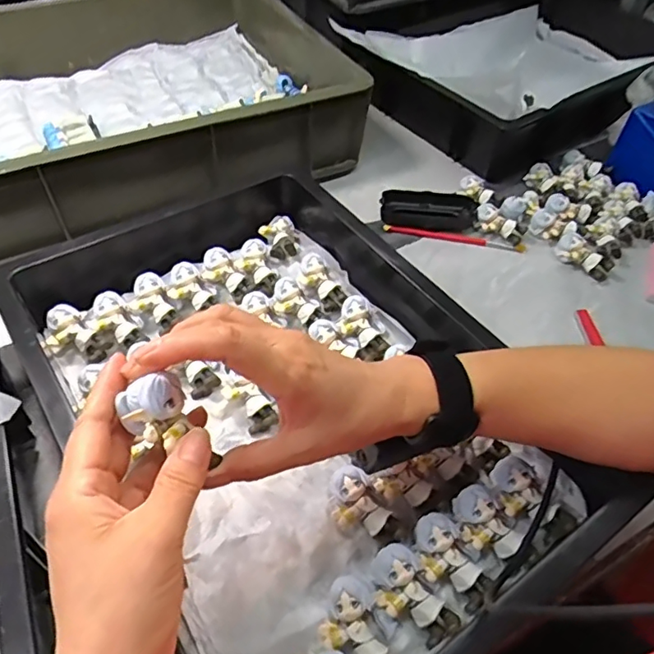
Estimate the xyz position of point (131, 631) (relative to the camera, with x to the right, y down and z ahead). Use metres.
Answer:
(-0.072, 0.112, 0.200)

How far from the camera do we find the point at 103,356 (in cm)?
47.8

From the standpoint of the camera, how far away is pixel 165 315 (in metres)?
0.50

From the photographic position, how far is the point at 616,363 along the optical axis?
322mm

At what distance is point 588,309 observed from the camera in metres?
0.56

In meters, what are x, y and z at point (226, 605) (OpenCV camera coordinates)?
(-0.063, 0.173, 0.336)

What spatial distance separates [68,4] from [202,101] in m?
0.23

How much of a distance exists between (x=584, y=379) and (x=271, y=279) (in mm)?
309

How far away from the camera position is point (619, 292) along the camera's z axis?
0.56m

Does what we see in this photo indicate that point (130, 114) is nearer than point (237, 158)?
No

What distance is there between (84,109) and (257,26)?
0.29 meters

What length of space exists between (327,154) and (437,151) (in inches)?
5.78

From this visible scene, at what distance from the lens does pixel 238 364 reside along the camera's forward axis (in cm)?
26.5

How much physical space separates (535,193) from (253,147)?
32.4 centimetres

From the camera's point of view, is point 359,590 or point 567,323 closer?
point 359,590

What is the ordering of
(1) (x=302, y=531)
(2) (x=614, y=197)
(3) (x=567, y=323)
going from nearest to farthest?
(1) (x=302, y=531), (3) (x=567, y=323), (2) (x=614, y=197)

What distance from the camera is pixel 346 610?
330 millimetres

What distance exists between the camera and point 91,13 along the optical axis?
77.2cm

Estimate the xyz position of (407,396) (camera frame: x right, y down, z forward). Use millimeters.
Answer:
(47, 41, 317)

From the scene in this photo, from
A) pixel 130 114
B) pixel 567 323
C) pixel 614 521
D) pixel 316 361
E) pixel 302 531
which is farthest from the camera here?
pixel 130 114

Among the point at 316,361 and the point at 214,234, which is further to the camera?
the point at 214,234

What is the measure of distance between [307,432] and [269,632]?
14.2 centimetres

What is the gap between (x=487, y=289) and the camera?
0.57m
